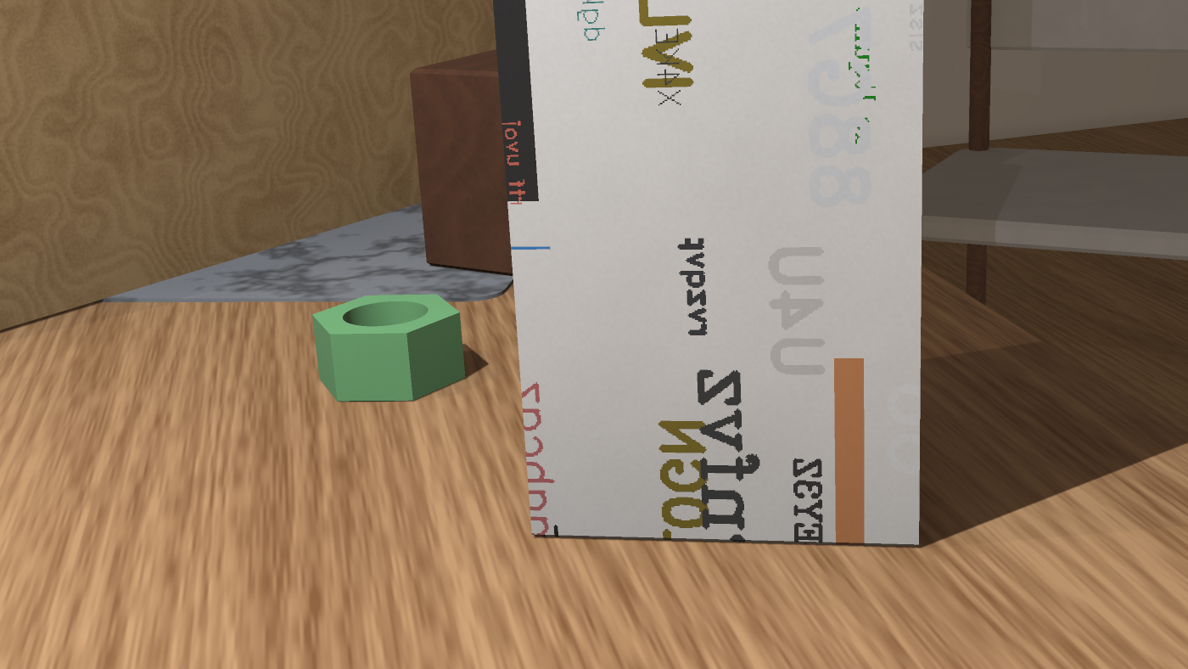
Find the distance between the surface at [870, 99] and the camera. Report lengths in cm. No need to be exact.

About 26cm.

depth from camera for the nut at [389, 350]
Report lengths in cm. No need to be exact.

About 37cm.

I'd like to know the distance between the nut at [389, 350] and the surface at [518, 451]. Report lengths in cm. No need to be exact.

About 5cm.

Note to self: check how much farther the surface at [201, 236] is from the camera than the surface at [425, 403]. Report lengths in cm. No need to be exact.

About 13cm.

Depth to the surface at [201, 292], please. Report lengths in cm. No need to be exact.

About 47cm.

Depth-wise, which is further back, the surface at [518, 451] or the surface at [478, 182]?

The surface at [478, 182].

